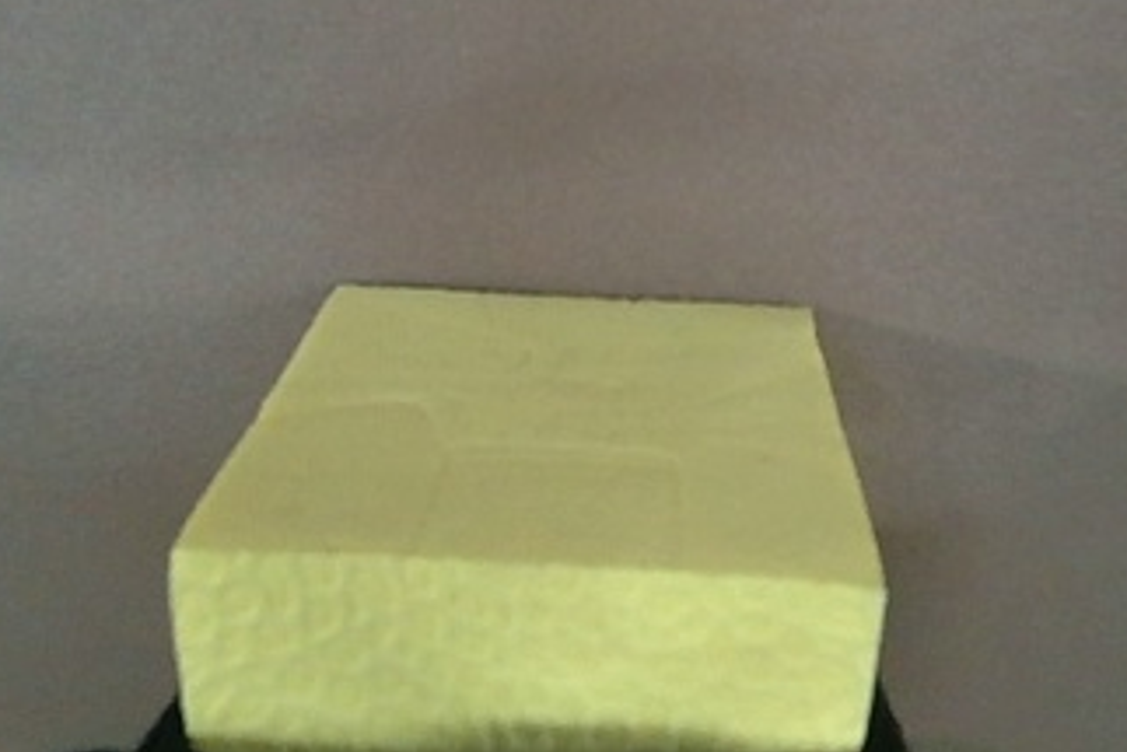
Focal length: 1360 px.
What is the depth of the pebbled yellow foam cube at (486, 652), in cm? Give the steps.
Physical size ≈ 6.0 cm
Endpoints: (180, 652), (876, 652)
Size in the image = 876 − 180 = 696 px
Distance from the camera = focal length × physical size / size in the image = 1360 × 6.0 / 696 = 11.7 cm
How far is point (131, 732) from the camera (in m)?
0.21
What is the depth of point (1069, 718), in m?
0.20
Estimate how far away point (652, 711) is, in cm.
11.8
